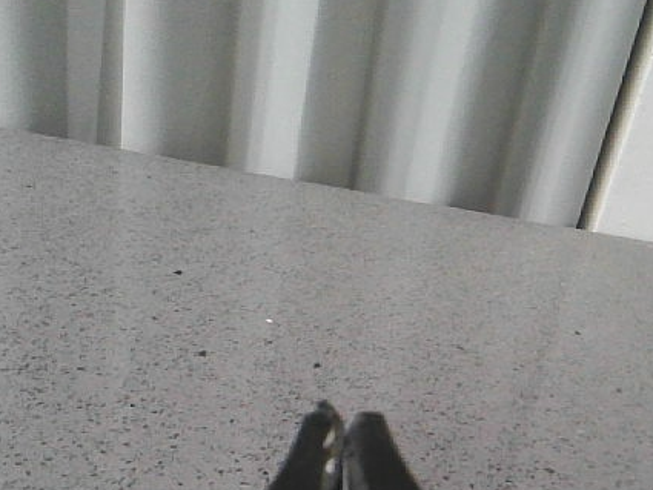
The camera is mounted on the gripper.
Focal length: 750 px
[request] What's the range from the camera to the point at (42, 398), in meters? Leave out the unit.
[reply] 0.34
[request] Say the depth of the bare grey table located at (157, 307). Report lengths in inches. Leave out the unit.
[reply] 17
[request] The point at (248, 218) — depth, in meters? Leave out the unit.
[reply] 0.56
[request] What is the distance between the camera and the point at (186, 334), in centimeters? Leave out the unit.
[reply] 40
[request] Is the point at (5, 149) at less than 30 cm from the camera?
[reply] no
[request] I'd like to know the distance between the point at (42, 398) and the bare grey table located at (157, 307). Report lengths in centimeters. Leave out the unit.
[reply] 10
